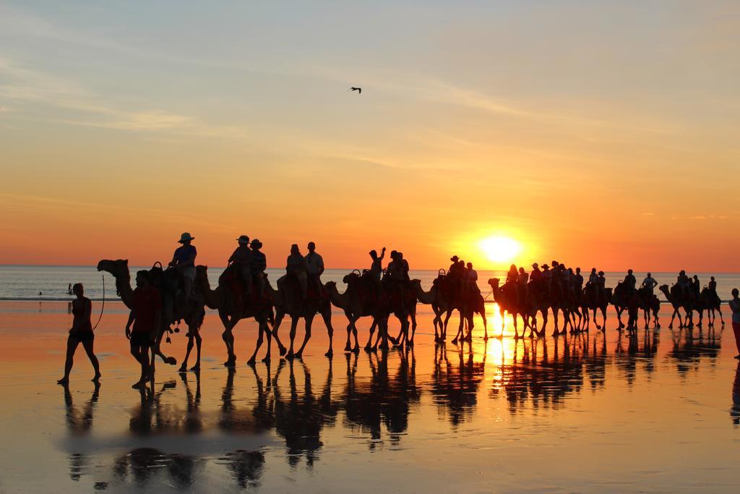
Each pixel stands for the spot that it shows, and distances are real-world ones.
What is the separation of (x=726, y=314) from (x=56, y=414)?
157 feet

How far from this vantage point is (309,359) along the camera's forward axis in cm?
2133

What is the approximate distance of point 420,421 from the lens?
12250 mm

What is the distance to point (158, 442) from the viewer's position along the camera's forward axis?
10.6m

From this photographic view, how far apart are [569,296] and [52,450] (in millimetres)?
26315

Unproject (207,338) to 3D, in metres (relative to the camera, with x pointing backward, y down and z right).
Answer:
(-27.44, 2.74, -4.90)

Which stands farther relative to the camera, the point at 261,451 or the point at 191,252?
the point at 191,252

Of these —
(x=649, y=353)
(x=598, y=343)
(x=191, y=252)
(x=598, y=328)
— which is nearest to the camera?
(x=191, y=252)

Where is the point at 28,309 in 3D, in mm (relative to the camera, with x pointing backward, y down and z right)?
(-46312, 3192, -17336)

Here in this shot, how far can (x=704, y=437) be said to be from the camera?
1109 cm

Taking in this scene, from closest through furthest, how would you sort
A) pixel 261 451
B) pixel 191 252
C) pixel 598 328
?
pixel 261 451 < pixel 191 252 < pixel 598 328

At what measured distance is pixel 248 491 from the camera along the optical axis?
8.32 meters

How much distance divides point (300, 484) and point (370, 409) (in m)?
4.71

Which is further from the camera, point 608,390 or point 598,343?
point 598,343

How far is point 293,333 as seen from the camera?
835 inches

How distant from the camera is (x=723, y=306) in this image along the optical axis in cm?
6881

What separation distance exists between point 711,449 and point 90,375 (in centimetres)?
1136

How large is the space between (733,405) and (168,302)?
33.2 ft

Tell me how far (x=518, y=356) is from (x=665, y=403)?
8511 millimetres

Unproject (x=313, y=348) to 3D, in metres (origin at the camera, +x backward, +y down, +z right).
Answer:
(-24.42, 2.71, -1.52)

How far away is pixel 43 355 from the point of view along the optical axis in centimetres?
2102

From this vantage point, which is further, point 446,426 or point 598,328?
point 598,328

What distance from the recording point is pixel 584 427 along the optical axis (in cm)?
1185
